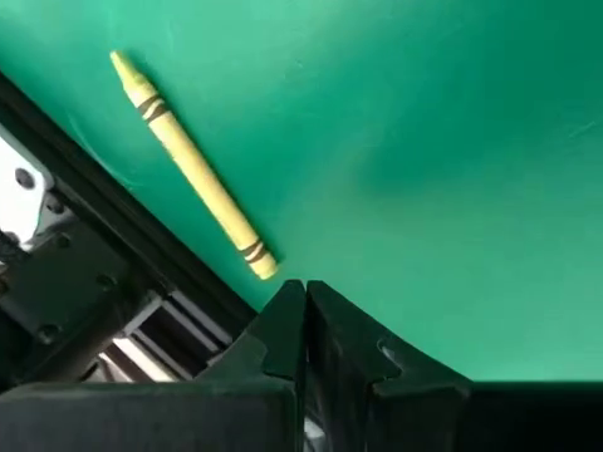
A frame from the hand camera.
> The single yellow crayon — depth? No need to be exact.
That's 155 millimetres.
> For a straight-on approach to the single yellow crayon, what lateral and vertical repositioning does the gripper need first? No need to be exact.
Roughly 38 millimetres to the left and 26 millimetres up.
